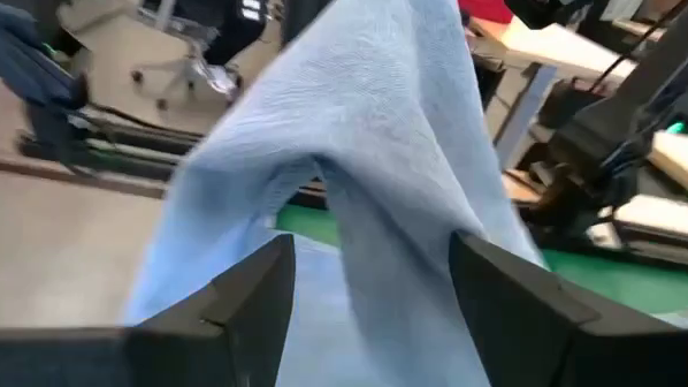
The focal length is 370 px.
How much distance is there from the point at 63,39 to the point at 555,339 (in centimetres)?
45.3

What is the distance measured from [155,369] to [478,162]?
4.88 inches

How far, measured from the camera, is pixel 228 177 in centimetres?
11.7

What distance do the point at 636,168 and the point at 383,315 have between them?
40.3cm

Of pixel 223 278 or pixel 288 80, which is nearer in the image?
pixel 223 278

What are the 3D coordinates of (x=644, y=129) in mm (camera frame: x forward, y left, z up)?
(381, -305, 65)

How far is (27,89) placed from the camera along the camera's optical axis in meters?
0.34

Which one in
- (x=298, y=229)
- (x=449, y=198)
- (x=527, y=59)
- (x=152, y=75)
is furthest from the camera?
(x=152, y=75)

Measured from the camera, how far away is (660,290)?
47.2 cm

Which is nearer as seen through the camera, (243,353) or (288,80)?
(243,353)

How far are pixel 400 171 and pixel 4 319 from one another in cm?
142.8

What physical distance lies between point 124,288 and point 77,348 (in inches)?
55.95

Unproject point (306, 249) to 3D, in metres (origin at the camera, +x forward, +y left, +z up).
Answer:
(0.376, 0.038, -0.057)

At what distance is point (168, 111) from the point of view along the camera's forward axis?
2.00 meters

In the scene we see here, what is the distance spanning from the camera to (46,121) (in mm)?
366

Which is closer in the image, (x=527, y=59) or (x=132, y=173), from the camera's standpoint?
(x=132, y=173)

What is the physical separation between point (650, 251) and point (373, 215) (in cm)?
56.8

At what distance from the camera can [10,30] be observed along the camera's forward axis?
0.32 m

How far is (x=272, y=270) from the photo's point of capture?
0.08 meters

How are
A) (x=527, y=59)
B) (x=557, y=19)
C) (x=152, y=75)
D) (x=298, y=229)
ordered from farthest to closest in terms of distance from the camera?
1. (x=152, y=75)
2. (x=527, y=59)
3. (x=298, y=229)
4. (x=557, y=19)

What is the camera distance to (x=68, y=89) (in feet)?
1.16

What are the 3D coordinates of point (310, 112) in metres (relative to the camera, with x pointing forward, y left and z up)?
(0.117, 0.011, 0.026)

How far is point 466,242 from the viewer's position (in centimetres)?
9.6
